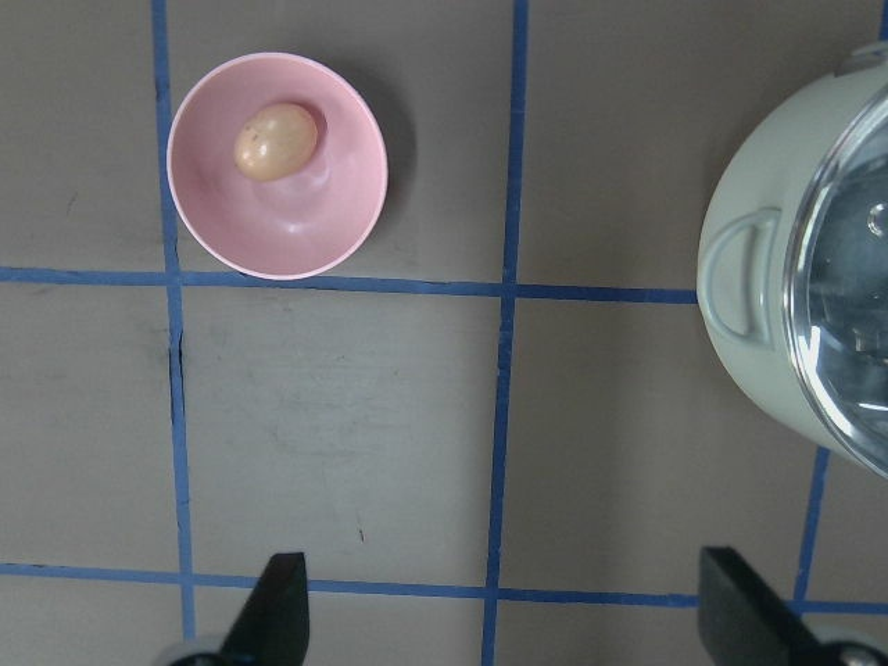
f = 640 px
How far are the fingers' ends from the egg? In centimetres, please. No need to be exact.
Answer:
Approx. 34cm.
